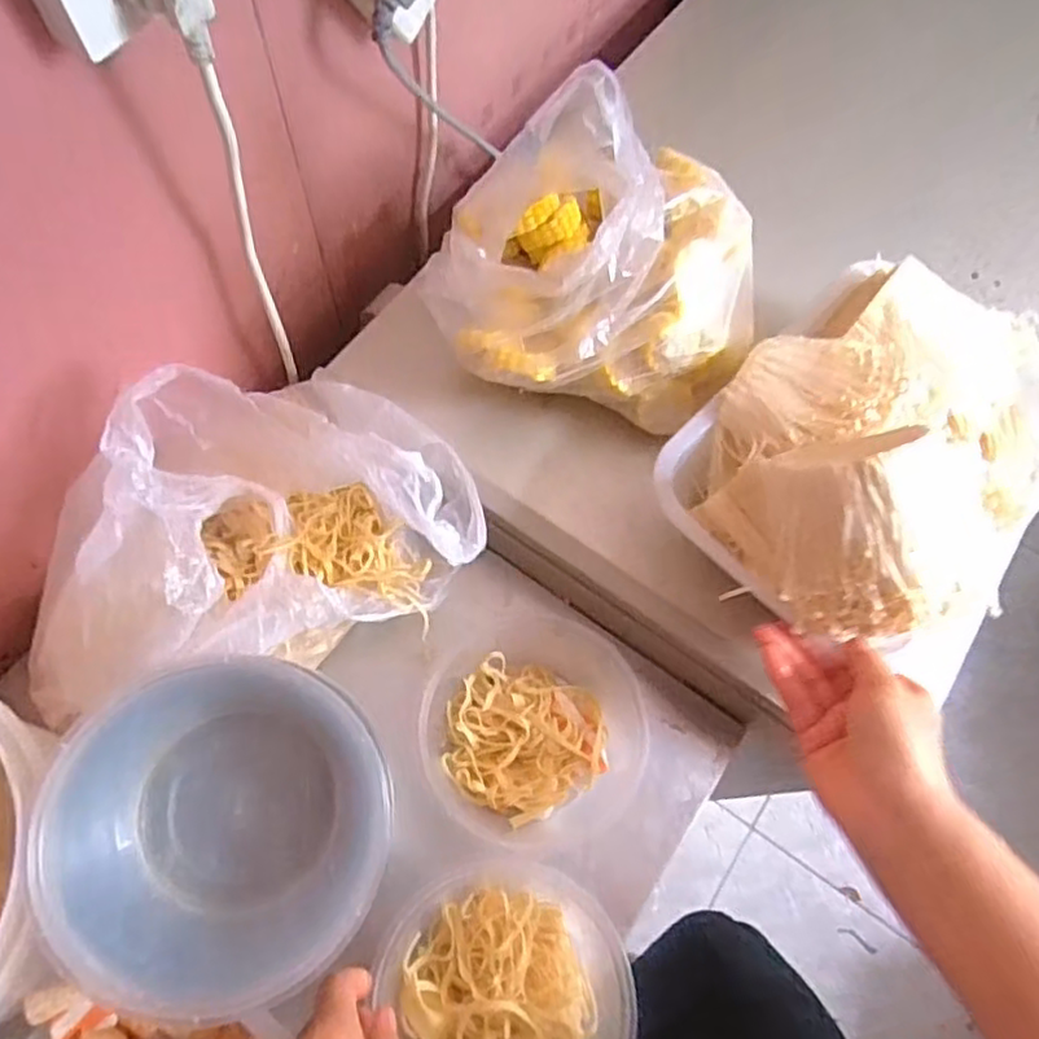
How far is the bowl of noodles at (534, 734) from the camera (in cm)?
57.4
